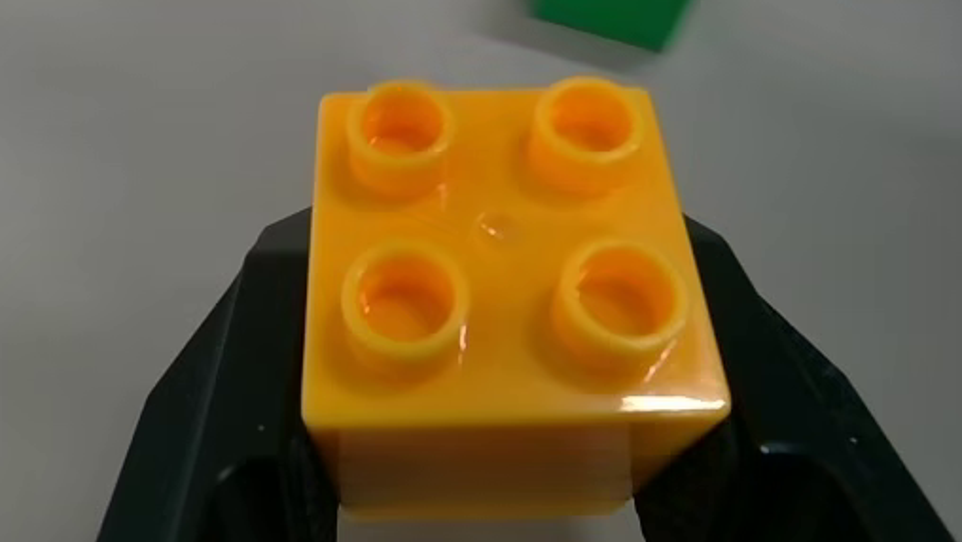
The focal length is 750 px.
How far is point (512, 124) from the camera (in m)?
0.075
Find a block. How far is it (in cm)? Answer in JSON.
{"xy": [514, 361], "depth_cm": 6.2}
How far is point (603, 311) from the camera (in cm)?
6.5
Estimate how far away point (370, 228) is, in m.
0.069
